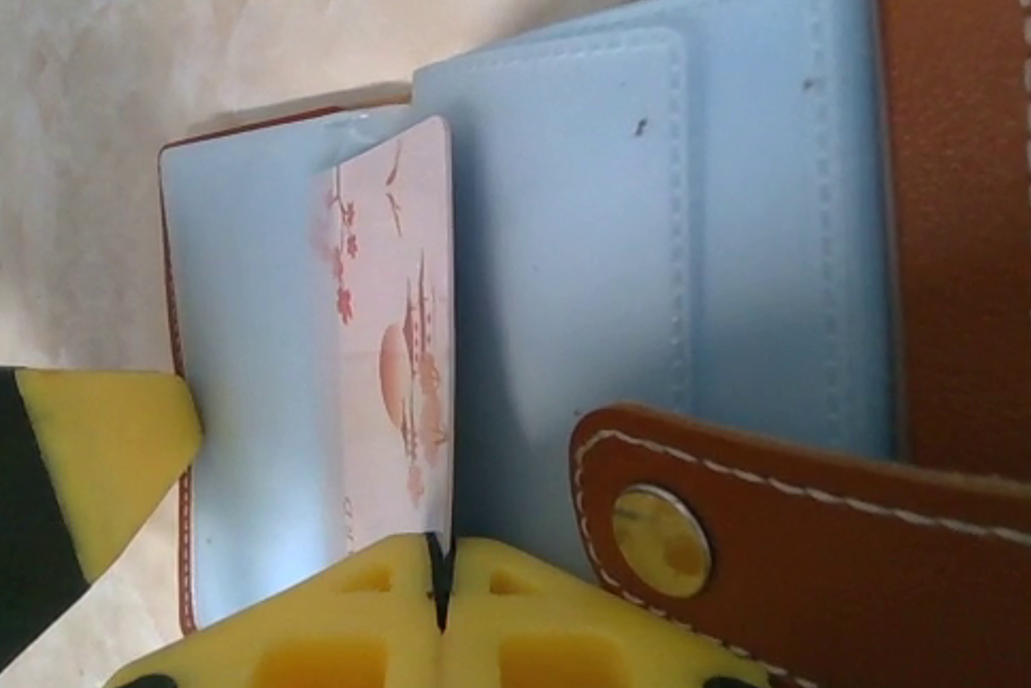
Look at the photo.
How far from the metal snap at x=665, y=537 is the whitish credit card at x=399, y=324? A rough figure will do. Don't use digits.
forty-eight millimetres
Quick check: width of the metal snap at x=665, y=537? A rough figure will do. Don't use digits.
ten millimetres
